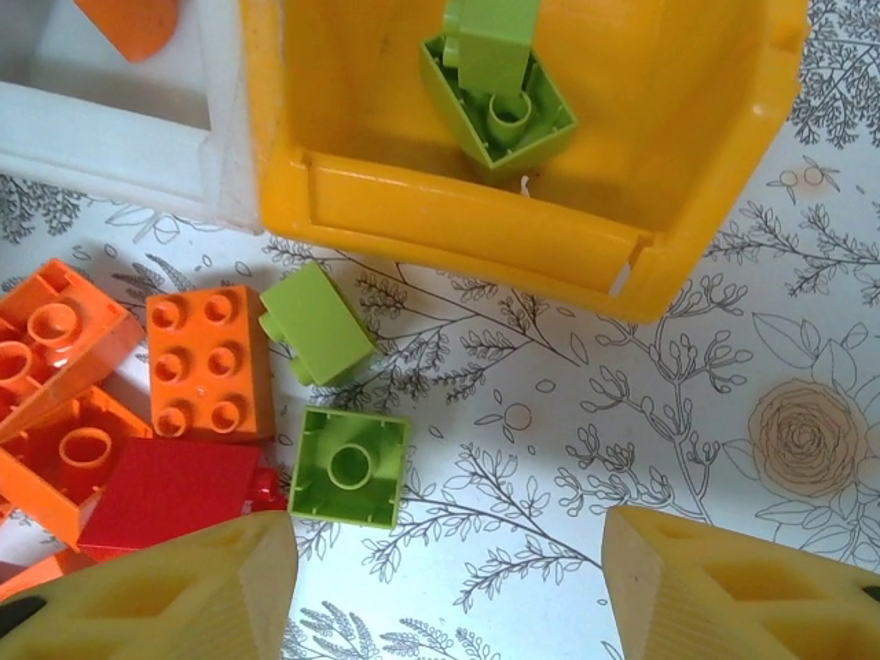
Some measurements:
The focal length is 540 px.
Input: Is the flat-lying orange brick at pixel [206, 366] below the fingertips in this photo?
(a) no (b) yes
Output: (a)
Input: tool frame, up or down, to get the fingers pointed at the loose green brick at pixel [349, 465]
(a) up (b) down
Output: (b)
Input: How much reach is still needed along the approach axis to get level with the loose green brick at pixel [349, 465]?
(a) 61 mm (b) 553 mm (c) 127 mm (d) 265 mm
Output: (a)
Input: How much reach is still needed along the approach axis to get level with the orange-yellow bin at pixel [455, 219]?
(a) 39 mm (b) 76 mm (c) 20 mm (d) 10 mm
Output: (b)
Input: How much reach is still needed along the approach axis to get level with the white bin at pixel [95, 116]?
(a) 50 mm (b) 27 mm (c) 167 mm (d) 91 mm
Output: (d)
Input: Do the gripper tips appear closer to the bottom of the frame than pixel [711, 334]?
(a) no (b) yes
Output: (b)
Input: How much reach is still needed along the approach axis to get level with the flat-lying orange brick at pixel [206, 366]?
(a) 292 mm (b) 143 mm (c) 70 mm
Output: (c)
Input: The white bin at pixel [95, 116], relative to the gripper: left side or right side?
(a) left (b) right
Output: (a)
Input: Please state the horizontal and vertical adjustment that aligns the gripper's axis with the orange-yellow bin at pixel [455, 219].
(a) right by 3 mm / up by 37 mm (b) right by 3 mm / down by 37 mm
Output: (a)
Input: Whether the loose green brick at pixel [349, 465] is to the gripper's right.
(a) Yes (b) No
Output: (b)
